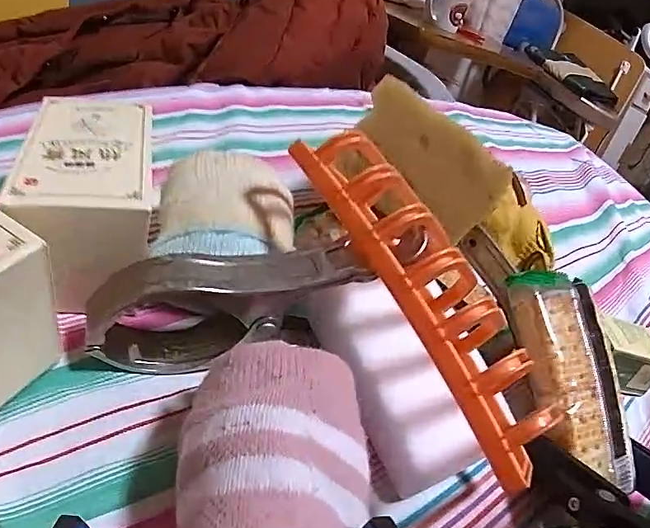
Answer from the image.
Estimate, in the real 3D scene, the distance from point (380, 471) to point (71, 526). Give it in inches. About 4.3 inches
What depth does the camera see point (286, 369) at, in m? About 0.129 meters
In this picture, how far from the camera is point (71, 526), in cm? About 8.8 centimeters
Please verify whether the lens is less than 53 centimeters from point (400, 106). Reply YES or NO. YES
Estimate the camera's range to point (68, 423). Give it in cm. About 13.7 centimeters
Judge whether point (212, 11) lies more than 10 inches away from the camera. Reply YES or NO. YES
